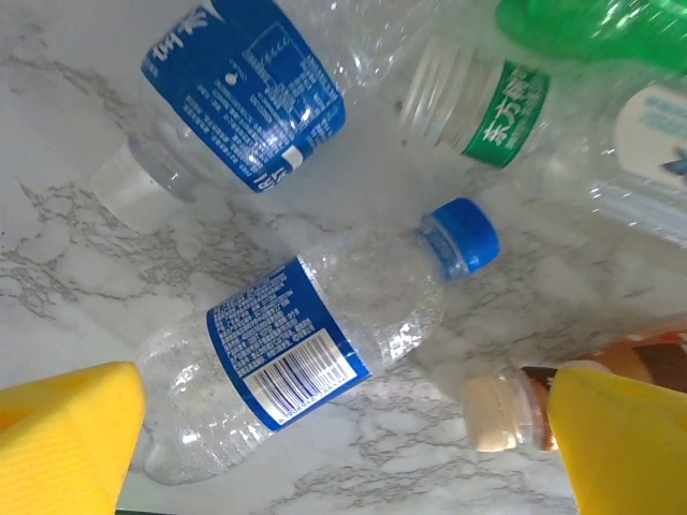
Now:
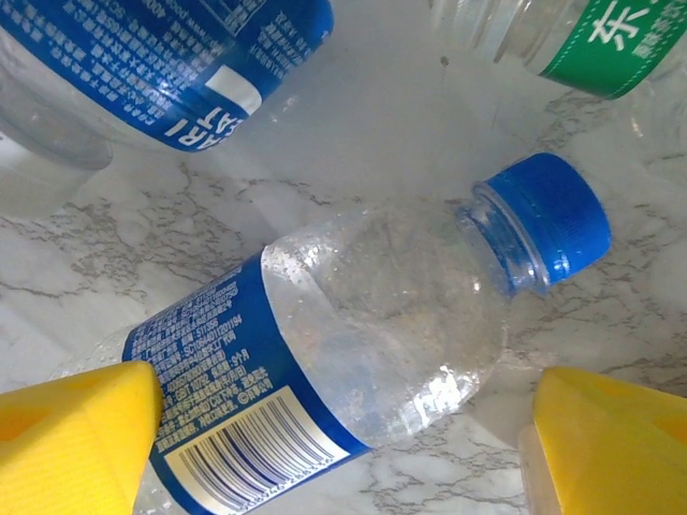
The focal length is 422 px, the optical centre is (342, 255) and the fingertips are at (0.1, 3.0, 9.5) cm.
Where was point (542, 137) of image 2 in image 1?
[464, 190]
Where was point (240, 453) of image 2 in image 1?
[294, 373]
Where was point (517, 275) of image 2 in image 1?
[450, 267]
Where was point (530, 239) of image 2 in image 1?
[456, 246]
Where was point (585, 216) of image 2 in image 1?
[485, 231]
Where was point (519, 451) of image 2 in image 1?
[460, 404]
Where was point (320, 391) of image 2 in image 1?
[344, 331]
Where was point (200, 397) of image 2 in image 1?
[266, 340]
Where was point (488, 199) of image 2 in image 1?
[432, 223]
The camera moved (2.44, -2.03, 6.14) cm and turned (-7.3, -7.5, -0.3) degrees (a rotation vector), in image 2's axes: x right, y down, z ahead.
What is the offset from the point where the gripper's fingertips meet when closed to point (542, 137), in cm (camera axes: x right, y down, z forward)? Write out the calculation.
Match in image 1: (464, 190)
Lens distortion: small, but the parallax is too slight for a reliable depth
Depth ≈ 12.4 cm
Right of the camera = (x − centre x) × depth / focal length = (542 − 342) × 12.4 / 422 = 5.9 cm
Down from the camera = (y − centre y) × depth / focal length = (137 − 255) × 12.4 / 422 = -3.5 cm
From the fingertips = (right, down, depth) − fingertips = (5.9, -3.5, 12.4) − (0.1, 3.0, 9.5) = (5.8, -6.5, 2.9) cm
Is that point where the fingertips would close? no
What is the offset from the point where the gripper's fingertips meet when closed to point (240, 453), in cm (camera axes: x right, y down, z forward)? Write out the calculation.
Match in image 1: (294, 373)
Lens distortion: small
Corrected for the turn = (294, 373) rotated by (7.3, 7.5, 0.3) degrees = (350, 316)
Parallax in y = 316 − 453 = -137 px
Pixels from centre = 316 − 255 = 61 px
Depth = (focal length × move down − pixels from centre × move ahead) / parallax = (422 × (-2.03) − 61 × 6.14) / (-137) = (-856.66 − 374.54) / (-137) = -1231.2 / (-137) = 9.0 cm
Right of the camera = (x − centre x) × depth / focal length = (240 − 342) × 9.0 / 422 = -2.2 cm
Down from the camera = (y − centre y) × depth / focal length = (453 − 255) × 9.0 / 422 = 4.2 cm
From the fingertips = (right, down, depth) − fingertips = (-2.2, 4.2, 9.0) − (0.1, 3.0, 9.5) = (-2.3, 1.2, -0.5) cm
Is that point where the fingertips would close? maybe
